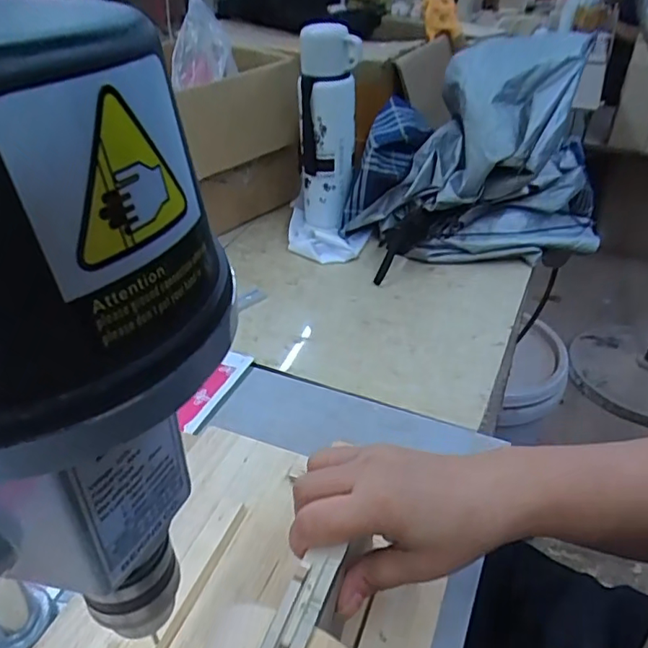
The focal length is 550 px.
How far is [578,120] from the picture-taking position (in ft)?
6.087

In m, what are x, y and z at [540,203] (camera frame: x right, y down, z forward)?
(0.286, -0.159, 0.732)

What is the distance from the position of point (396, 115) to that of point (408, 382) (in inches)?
15.09

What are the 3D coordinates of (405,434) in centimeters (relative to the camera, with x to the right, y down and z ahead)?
(7.2, 9.8, 49.1)

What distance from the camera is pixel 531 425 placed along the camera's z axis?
1017 millimetres

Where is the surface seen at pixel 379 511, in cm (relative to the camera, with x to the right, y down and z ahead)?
(2.7, 9.2, 27.1)

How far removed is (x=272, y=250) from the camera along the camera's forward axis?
0.751m

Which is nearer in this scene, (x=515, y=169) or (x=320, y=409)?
(x=320, y=409)

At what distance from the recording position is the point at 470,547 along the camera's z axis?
0.894 ft

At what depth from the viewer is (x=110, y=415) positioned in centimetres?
10.2

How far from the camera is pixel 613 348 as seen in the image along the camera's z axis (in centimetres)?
163.1

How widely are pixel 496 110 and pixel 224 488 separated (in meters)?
0.556

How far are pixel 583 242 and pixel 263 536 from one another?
0.576 metres

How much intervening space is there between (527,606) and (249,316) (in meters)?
0.388

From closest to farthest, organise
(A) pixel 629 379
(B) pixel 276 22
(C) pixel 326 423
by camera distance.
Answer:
(C) pixel 326 423, (B) pixel 276 22, (A) pixel 629 379

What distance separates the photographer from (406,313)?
2.081ft

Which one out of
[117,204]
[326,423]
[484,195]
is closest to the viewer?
[117,204]

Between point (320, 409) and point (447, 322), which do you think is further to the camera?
point (447, 322)

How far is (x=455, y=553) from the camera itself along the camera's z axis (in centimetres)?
27.1

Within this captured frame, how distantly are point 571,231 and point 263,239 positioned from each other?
421 millimetres

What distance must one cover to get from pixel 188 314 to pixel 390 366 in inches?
18.00

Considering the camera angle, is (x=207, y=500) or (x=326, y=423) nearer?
(x=207, y=500)

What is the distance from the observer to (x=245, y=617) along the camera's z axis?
0.250 meters
